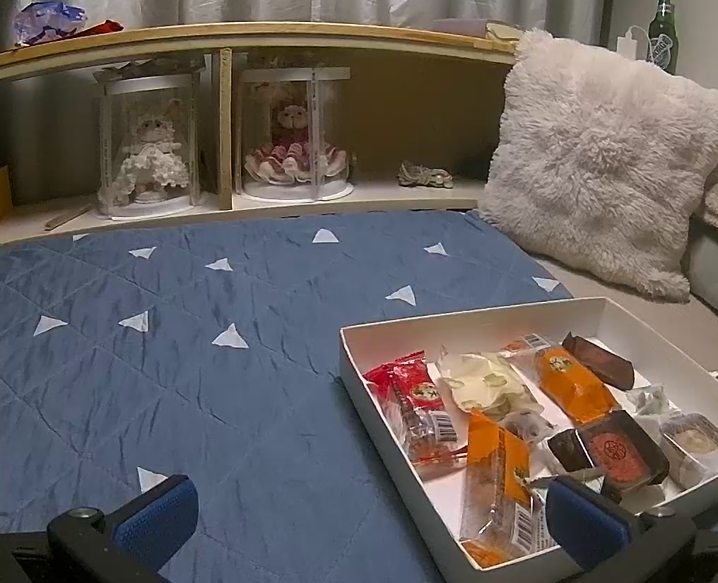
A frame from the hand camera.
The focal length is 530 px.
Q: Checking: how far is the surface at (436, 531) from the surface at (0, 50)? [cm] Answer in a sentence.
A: The estimated distance from the surface at (0, 50) to the surface at (436, 531) is 108.0 centimetres.
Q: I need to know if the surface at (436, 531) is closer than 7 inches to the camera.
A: no
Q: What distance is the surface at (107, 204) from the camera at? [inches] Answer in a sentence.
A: From the viewpoint of this photo, the surface at (107, 204) is 29.7 inches away.
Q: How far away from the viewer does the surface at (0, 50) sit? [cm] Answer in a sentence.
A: The camera is separated from the surface at (0, 50) by 77.0 centimetres.
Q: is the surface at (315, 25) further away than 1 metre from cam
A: no
